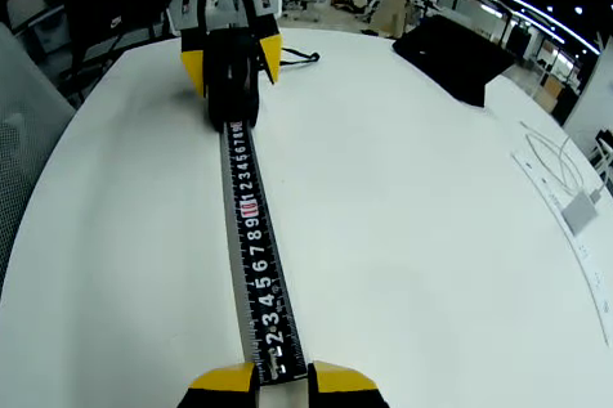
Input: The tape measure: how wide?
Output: Roughly 0.026 m.
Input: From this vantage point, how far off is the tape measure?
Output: 0.135 m or so.
